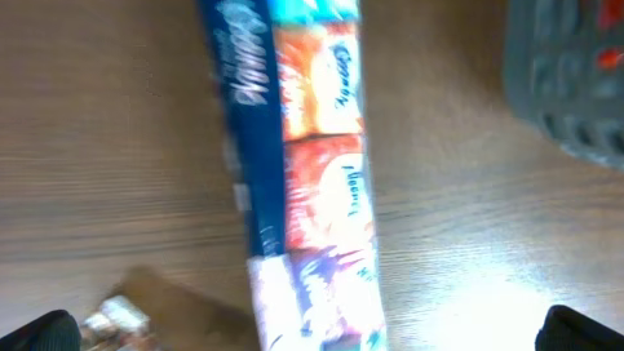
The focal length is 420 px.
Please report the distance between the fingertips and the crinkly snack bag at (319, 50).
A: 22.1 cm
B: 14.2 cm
B
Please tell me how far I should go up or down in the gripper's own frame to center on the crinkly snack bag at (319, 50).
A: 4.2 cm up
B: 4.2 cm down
A
